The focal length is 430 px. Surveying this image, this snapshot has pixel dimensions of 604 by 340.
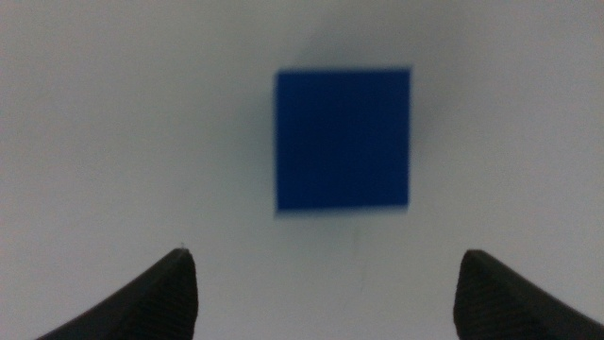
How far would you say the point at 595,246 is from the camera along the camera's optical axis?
0.22m

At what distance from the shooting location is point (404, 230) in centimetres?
21.0

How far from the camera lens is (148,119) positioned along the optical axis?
19.8 centimetres

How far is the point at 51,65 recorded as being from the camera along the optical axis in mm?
193

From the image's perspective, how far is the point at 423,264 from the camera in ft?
0.69

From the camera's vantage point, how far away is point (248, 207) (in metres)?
0.20

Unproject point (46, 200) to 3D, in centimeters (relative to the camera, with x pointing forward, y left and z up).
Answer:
(19.7, 11.7, -1.5)

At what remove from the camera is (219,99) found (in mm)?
200

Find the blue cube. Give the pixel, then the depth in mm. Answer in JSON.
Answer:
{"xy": [344, 142], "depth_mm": 153}

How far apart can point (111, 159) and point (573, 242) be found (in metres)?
0.23

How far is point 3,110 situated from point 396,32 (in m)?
0.18

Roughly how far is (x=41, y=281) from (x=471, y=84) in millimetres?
223

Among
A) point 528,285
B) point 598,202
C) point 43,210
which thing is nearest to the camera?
point 528,285

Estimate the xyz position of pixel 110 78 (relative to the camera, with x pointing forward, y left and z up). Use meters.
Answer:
(0.196, 0.087, 0.041)

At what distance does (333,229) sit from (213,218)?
0.06 metres

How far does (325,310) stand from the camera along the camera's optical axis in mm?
210

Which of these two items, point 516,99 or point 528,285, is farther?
point 516,99

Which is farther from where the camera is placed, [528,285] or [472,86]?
[472,86]
